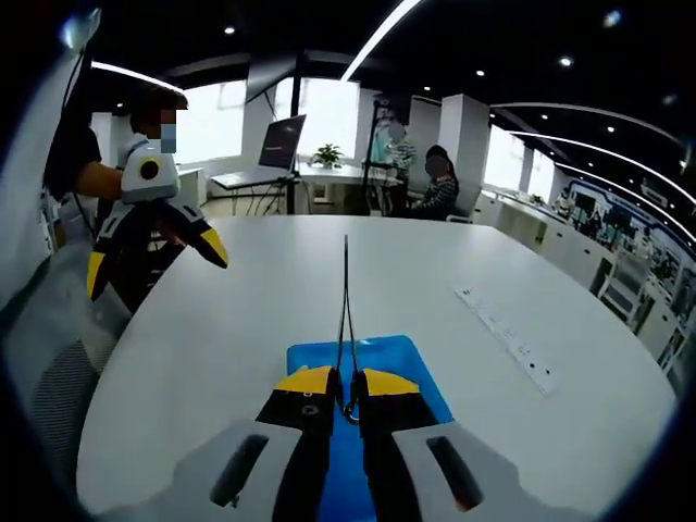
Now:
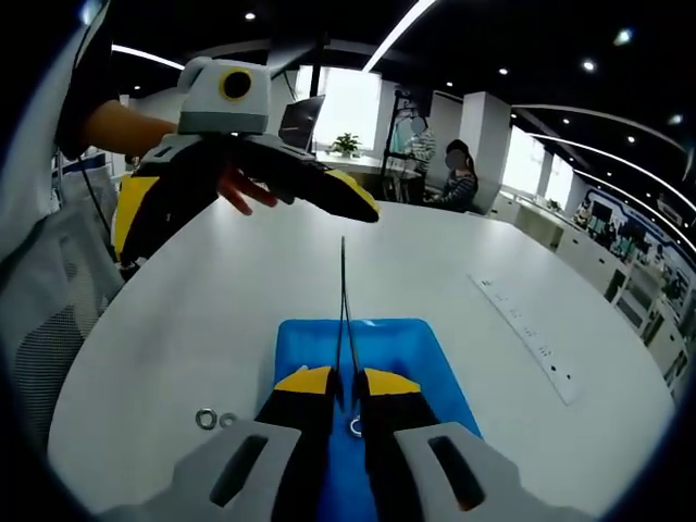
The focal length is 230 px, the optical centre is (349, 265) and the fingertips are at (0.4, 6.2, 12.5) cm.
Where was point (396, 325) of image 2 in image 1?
[383, 343]
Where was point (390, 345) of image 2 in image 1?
[380, 359]
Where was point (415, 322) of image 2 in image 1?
[400, 338]
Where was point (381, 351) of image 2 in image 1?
[372, 363]
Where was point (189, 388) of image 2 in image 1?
[208, 409]
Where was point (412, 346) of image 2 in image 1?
[398, 359]
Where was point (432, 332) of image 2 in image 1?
[414, 346]
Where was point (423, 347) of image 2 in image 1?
[407, 360]
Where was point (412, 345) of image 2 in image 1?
[398, 358]
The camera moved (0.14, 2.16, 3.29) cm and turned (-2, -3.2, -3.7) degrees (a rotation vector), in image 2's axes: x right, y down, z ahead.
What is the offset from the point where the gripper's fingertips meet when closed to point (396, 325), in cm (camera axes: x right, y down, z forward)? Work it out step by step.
Match in image 1: (383, 343)
Lens distortion: too large to triangulate
Depth by eye ≈ 18.3 cm
Right of the camera ≈ 3.9 cm
Down from the camera ≈ 5.0 cm
From the fingertips = (right, down, depth) - fingertips = (3.9, 5.0, 18.3) - (0.4, 6.2, 12.5) = (3.5, -1.2, 5.8) cm
Between the fingers? no
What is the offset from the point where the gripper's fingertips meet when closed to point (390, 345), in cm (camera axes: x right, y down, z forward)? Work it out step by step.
Match in image 1: (380, 359)
Lens distortion: small
Without the rotation = (380, 359) rotated by (2, 3.2, 3.7) degrees = (387, 353)
Shift in y = 353 - 345 = 8 px, too small to triangulate
Depth by eye ≈ 19.1 cm
Right of the camera ≈ 3.7 cm
Down from the camera ≈ 7.0 cm
From the fingertips = (right, down, depth) - fingertips = (3.7, 7.0, 19.1) - (0.4, 6.2, 12.5) = (3.3, 0.8, 6.6) cm
Between the fingers? no
